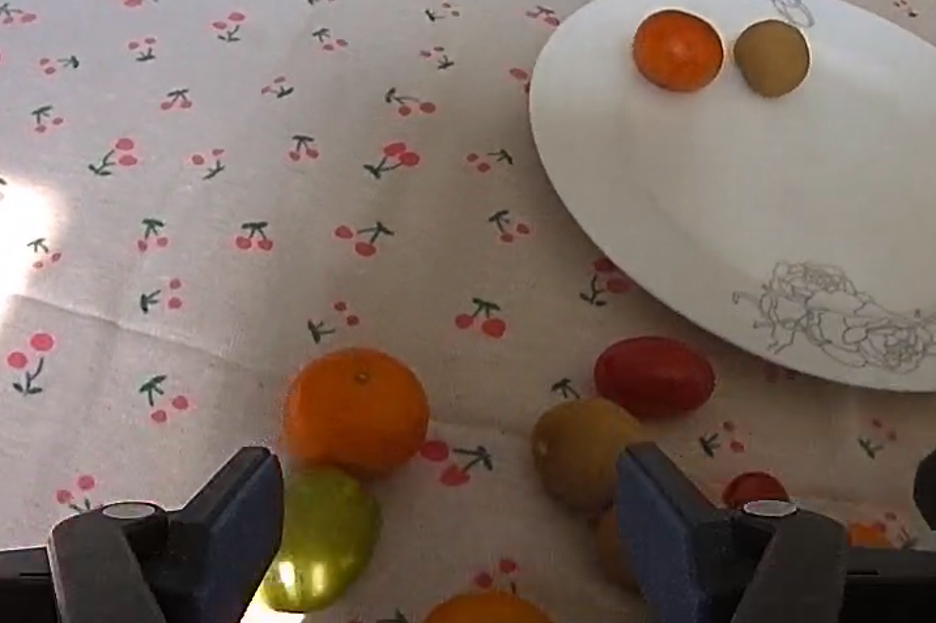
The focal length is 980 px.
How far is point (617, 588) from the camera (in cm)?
21.6
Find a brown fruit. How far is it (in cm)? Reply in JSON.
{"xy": [771, 58], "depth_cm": 34.3}
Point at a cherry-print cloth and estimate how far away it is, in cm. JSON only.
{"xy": [59, 114], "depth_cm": 30.0}
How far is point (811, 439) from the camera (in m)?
0.250
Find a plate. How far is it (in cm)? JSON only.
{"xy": [909, 244], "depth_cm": 30.5}
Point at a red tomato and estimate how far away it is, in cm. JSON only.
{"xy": [654, 378], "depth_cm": 24.4}
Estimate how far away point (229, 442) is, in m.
0.231
